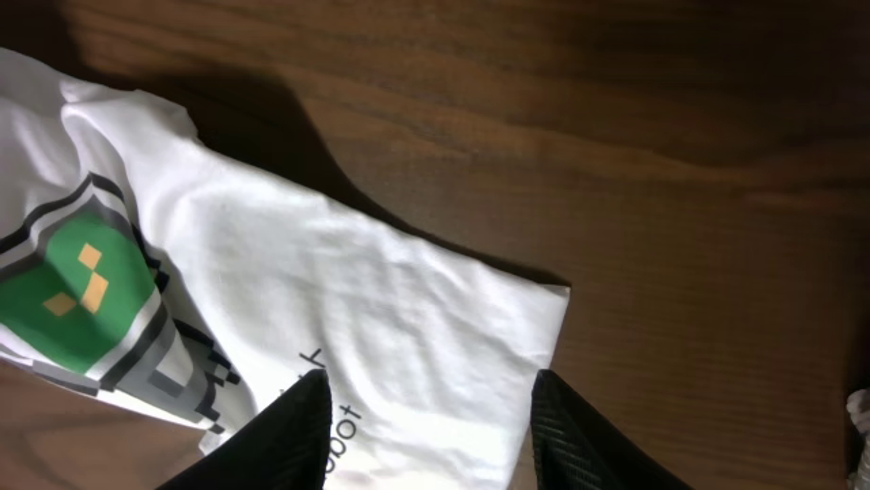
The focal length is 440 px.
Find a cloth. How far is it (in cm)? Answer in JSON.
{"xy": [200, 283], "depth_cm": 23.3}
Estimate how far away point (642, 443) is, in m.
0.24
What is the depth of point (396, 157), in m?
0.23
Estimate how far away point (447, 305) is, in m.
0.24
